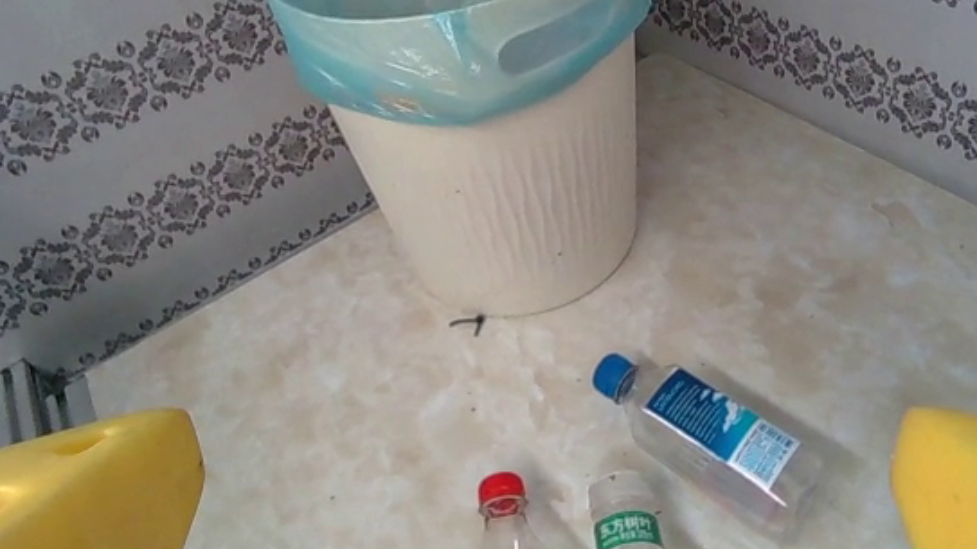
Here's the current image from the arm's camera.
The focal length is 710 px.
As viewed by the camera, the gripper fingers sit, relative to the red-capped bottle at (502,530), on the right.
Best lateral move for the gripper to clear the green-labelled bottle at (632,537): left.
